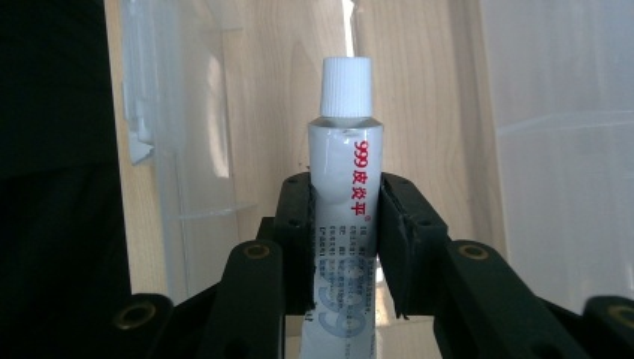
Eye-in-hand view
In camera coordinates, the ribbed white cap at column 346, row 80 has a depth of 4 inches.
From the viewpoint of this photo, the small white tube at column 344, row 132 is 3 inches away.
